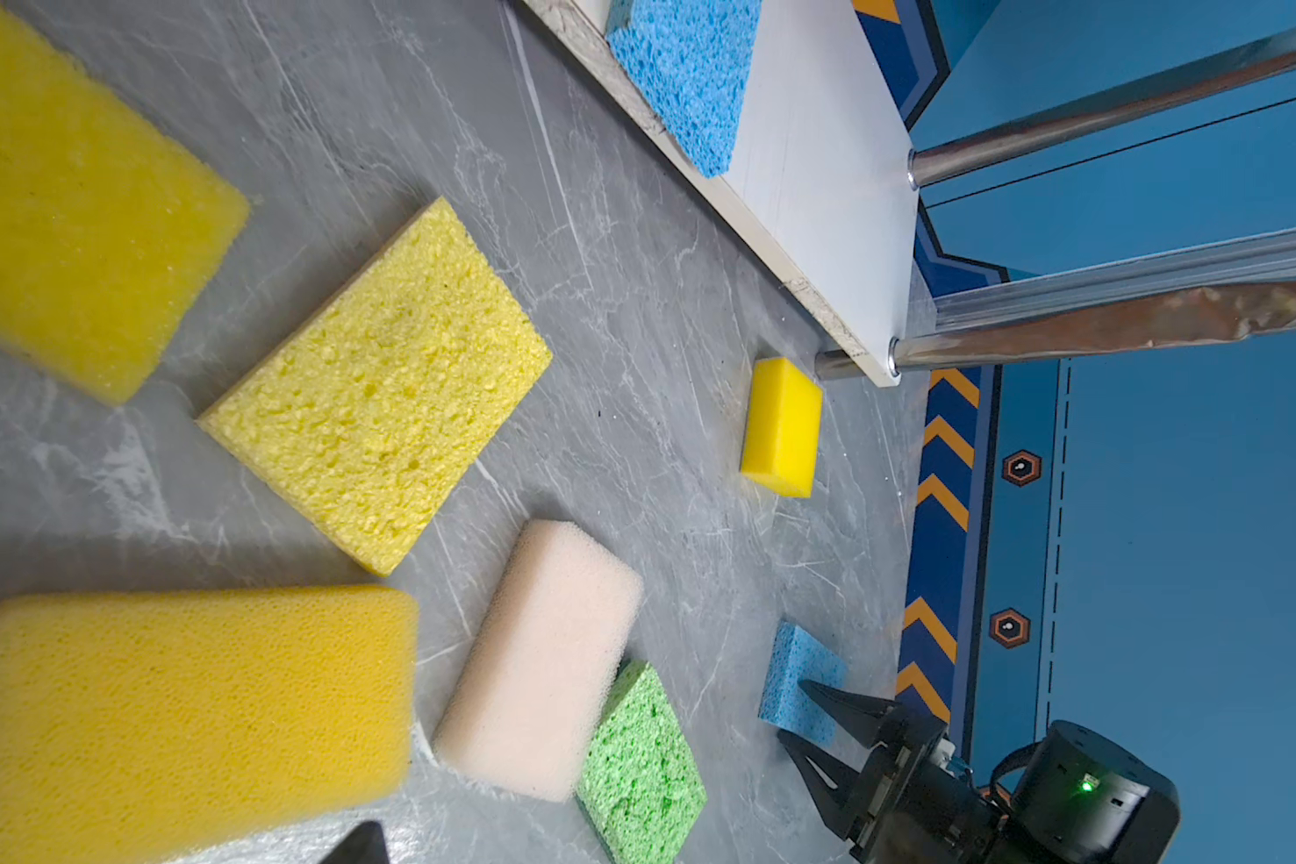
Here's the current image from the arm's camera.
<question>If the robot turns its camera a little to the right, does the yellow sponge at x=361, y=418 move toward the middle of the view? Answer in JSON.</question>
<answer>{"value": "no"}</answer>
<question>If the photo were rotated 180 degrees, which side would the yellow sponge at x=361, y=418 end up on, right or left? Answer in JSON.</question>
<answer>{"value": "right"}</answer>
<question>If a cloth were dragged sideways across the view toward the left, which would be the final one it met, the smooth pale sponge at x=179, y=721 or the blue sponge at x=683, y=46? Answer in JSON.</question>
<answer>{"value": "the smooth pale sponge"}</answer>
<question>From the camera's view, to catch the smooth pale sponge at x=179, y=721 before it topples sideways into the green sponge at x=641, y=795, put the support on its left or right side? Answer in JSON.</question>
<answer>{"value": "right"}</answer>
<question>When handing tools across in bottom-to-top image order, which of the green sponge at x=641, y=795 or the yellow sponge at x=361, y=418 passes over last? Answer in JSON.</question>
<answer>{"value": "the yellow sponge"}</answer>
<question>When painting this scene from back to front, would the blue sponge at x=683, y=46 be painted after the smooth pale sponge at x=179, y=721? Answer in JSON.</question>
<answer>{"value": "no"}</answer>
